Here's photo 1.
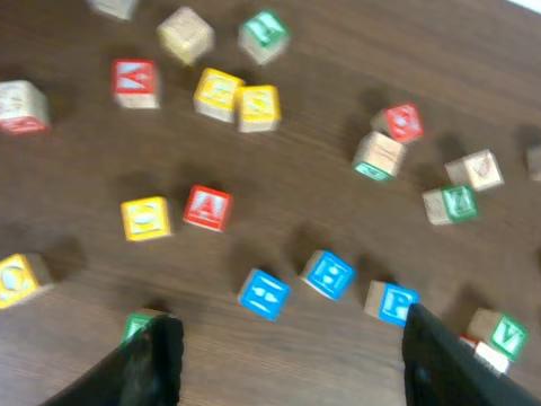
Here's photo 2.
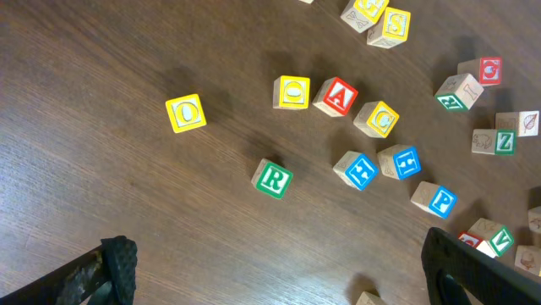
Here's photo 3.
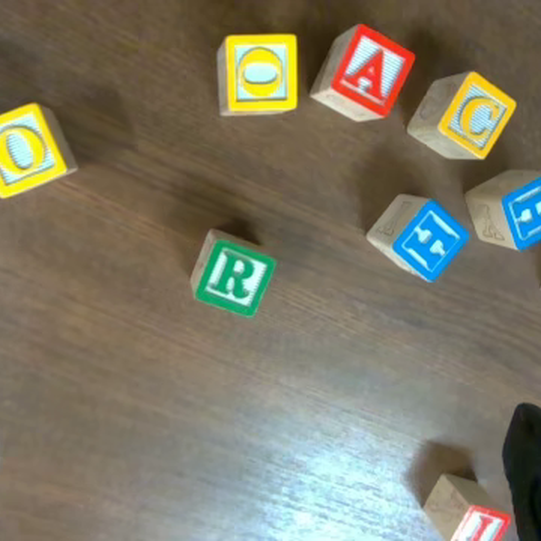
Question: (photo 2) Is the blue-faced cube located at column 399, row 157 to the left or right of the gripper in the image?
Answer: Right

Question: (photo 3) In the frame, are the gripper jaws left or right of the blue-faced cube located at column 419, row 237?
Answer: Left

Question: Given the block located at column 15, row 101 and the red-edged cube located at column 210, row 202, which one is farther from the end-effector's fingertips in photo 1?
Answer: The block

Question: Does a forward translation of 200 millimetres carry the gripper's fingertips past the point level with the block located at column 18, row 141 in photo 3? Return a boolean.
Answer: True

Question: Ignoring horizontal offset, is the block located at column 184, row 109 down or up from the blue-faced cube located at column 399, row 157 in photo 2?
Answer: Up

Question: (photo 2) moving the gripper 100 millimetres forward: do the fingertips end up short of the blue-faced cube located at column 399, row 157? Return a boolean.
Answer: True

